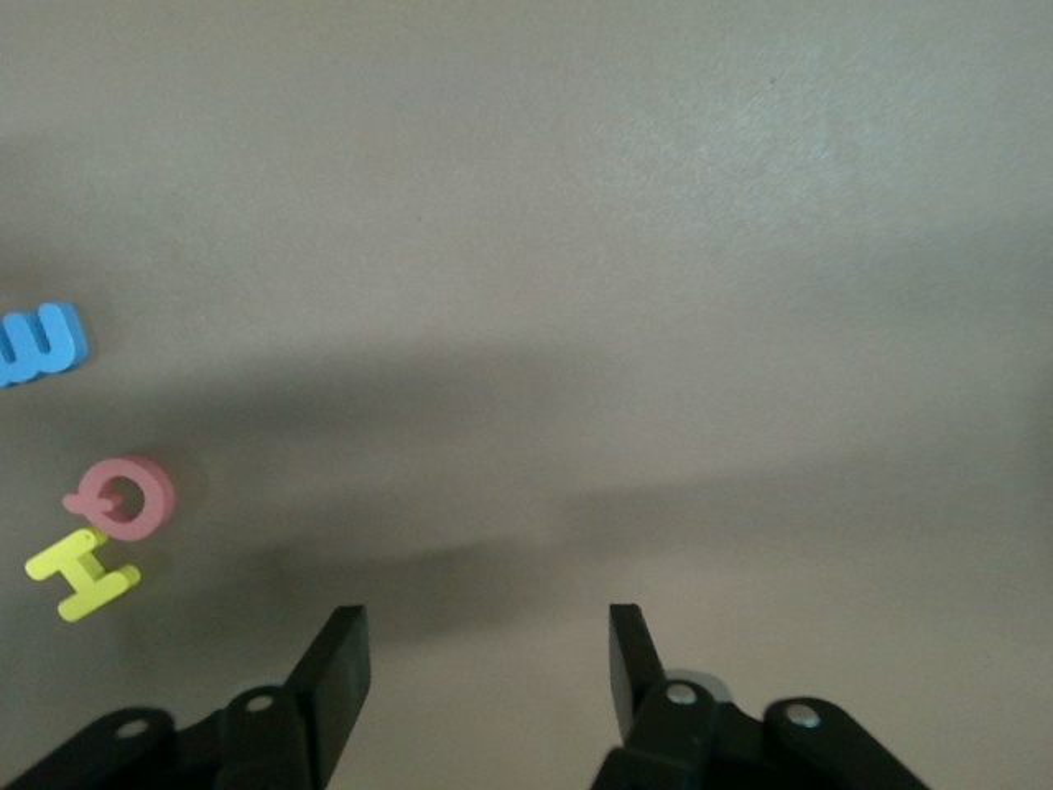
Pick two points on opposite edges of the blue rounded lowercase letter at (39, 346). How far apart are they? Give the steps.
Real size ≈ 2.3 cm
Edge pixels: (30, 312), (47, 374)
Size in pixels = √((47 − 30)² + (374 − 312)²) = 64 px
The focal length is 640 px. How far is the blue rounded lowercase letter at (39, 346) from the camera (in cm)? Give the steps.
Distance from the camera = focal length × real size ÷ size in pixels = 640 × 2.3 ÷ 64 = 23.0 cm
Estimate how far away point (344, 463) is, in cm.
24.1
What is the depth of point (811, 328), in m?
0.228
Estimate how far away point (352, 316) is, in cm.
23.0
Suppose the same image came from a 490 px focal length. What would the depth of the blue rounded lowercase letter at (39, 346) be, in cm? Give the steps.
Distance from the camera = focal length × real size ÷ size in pixels = 490 × 2.3 ÷ 64 = 17.6 cm
